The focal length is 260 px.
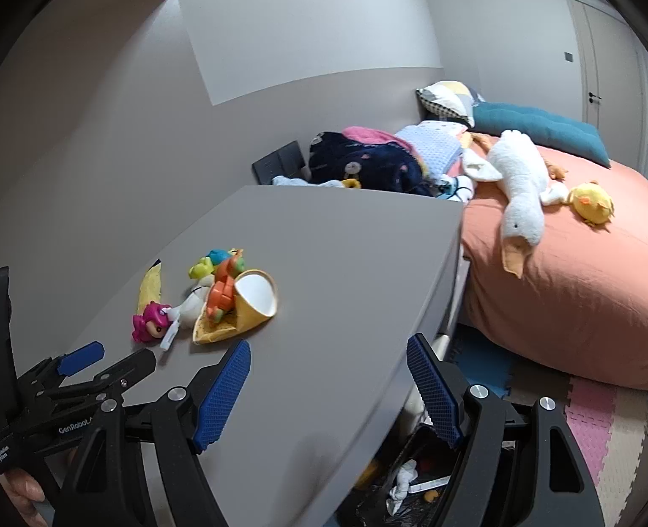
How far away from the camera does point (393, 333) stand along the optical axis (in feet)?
0.676

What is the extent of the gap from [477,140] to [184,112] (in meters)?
1.477

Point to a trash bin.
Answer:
(413, 492)

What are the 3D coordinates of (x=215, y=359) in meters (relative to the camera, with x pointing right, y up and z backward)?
(-0.108, -0.093, -0.228)

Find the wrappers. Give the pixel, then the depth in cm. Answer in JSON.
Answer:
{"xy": [248, 311], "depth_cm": 22.4}

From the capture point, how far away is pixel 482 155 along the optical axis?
1.076 meters

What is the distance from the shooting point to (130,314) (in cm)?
32.6

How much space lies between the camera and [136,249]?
0.420m

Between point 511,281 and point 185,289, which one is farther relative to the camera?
point 511,281

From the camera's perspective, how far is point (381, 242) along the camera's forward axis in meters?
0.300

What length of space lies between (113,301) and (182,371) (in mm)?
301

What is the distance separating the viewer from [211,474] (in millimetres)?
139

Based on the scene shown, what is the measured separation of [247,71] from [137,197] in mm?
400

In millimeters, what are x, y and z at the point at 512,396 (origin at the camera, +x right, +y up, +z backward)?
(675, -472, -655)

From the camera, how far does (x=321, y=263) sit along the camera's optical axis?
0.298m

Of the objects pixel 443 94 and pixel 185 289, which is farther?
pixel 443 94

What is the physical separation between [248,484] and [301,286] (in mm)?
201

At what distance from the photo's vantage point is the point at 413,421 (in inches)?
17.71

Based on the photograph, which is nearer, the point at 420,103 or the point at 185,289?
the point at 185,289
